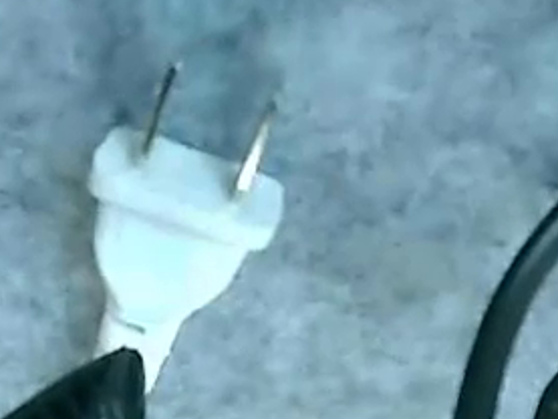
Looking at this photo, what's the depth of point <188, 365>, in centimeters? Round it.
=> Around 14 centimeters.
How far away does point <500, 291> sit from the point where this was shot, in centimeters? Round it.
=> Point <500, 291> sits about 13 centimeters away.
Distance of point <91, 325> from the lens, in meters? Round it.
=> 0.14 meters from the camera.
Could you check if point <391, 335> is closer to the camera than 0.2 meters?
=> Yes
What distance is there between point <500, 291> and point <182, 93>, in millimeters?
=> They're about 51 millimeters apart.
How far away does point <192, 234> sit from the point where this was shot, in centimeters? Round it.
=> It's about 12 centimeters away.
